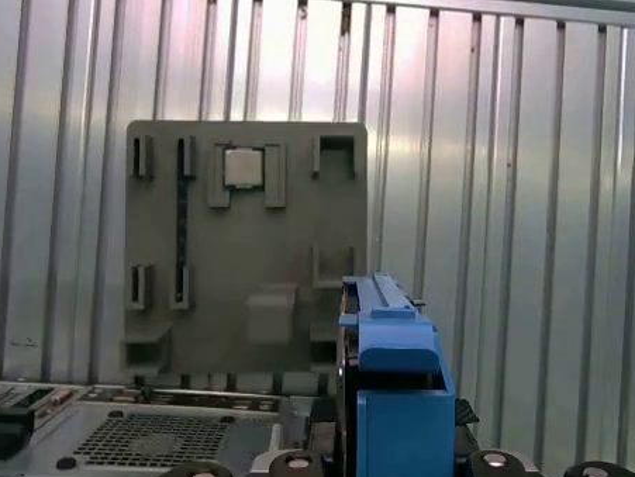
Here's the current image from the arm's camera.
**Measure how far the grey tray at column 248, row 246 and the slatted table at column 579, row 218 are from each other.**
About 302 millimetres.

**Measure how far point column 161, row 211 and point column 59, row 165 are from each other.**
About 100 millimetres.

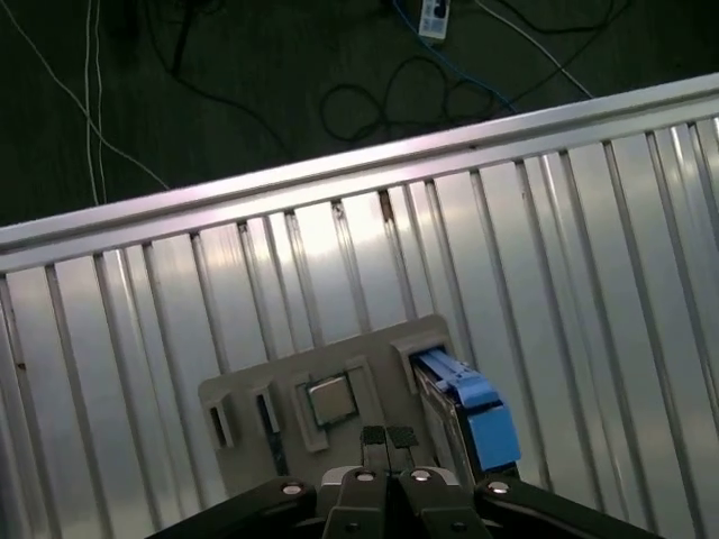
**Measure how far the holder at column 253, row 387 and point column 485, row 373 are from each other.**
About 192 millimetres.

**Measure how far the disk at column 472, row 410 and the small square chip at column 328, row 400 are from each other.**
About 160 millimetres.

